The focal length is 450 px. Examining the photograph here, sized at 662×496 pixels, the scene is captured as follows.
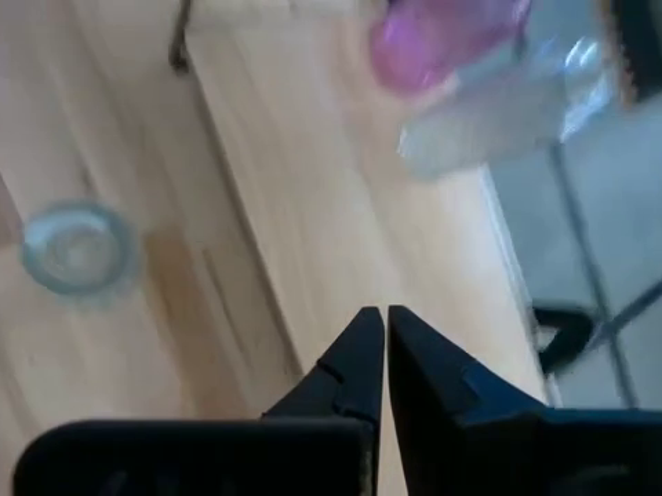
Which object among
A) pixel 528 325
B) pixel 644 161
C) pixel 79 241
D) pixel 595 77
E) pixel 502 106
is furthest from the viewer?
pixel 644 161

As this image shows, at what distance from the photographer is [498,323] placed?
361 millimetres

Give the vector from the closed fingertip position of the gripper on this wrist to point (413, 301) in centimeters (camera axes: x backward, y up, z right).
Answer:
(-21.8, -2.0, 4.7)

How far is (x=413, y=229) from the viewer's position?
33.0cm

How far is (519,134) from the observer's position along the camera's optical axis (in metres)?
0.248

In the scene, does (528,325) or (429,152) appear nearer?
(429,152)

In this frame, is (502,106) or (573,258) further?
(573,258)

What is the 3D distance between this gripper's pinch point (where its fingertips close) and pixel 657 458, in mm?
75

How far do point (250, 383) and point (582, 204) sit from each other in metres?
1.858

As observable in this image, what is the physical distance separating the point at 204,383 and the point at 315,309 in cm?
9.2

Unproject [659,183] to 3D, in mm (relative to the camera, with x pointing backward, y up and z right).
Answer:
(-2055, 303, 1556)

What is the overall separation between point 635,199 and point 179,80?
2.214 meters

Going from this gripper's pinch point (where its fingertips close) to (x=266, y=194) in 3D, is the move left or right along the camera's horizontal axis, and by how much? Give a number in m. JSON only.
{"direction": "left", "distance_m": 0.054}

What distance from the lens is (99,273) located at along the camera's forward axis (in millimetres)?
184

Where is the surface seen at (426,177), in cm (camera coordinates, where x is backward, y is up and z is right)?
(-33.4, 5.3, 7.2)

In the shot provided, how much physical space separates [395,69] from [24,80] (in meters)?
0.233

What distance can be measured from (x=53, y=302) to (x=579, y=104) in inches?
12.34

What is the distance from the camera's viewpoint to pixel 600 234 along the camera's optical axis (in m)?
1.837

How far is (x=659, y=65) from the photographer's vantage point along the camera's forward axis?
2.074 meters

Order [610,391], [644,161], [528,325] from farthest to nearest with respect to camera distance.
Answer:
[644,161] → [610,391] → [528,325]

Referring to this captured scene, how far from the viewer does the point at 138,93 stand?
29.7cm

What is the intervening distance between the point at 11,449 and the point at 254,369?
14.4cm

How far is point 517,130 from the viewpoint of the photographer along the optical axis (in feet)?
0.811

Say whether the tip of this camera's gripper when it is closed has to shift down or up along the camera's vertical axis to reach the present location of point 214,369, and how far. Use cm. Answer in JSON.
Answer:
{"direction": "down", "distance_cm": 6.4}

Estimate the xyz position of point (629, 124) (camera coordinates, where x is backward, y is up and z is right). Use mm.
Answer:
(-1975, 559, 1353)

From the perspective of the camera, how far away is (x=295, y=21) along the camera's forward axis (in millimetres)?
299
